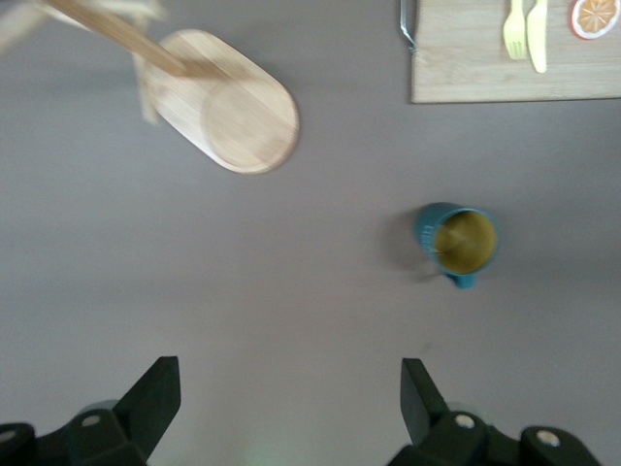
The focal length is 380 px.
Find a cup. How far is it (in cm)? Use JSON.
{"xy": [458, 235], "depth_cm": 52.9}
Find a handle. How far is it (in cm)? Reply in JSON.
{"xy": [109, 24], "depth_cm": 32.8}
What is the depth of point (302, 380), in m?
0.590
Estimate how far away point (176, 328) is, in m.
0.580
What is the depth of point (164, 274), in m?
0.564
